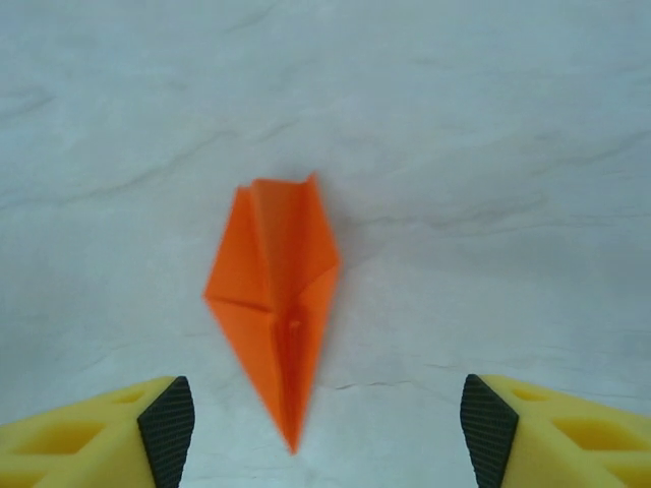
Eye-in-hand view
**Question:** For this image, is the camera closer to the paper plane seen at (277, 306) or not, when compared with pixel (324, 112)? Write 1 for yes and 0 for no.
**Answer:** 1

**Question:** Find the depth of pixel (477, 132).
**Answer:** About 0.325 metres.

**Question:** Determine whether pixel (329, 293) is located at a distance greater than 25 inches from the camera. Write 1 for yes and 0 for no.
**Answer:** 0

